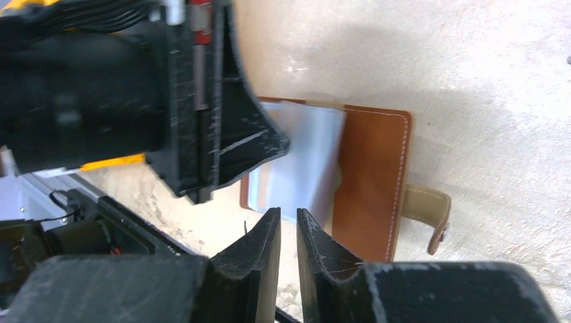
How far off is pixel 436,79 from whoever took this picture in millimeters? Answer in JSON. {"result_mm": 185}
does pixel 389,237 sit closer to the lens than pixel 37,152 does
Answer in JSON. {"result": false}
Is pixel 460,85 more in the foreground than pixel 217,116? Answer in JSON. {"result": false}
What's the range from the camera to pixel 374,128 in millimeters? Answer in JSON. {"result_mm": 176}
